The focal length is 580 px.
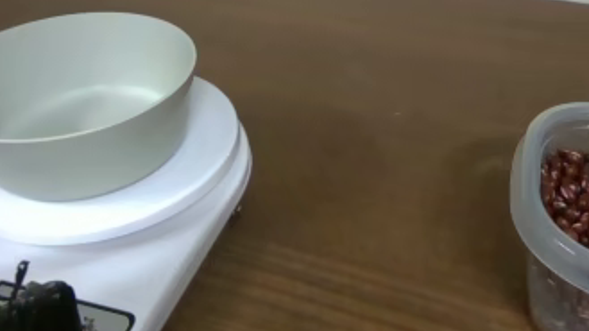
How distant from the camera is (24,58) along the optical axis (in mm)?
333

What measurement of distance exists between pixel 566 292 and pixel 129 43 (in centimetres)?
26.4

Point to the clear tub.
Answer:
(588, 310)

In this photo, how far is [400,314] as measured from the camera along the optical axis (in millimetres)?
280

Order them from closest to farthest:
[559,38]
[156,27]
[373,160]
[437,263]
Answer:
[437,263] < [156,27] < [373,160] < [559,38]

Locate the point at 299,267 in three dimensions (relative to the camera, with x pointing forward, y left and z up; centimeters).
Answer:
(30.5, -0.4, -5.1)

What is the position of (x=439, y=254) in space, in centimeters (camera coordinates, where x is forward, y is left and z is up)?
(30.6, -7.7, -4.7)

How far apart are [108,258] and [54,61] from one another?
12.7 cm

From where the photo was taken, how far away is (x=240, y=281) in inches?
11.83

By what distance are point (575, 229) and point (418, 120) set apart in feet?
0.57

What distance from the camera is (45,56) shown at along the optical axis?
1.114 feet

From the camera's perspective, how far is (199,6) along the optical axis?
0.55m

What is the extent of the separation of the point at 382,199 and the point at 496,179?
0.242ft

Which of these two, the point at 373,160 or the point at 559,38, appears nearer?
the point at 373,160

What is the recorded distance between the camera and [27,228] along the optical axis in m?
0.29

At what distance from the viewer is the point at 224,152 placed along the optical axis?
32.0 cm

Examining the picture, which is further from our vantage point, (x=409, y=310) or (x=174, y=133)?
(x=174, y=133)

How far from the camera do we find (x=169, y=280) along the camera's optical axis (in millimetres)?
275
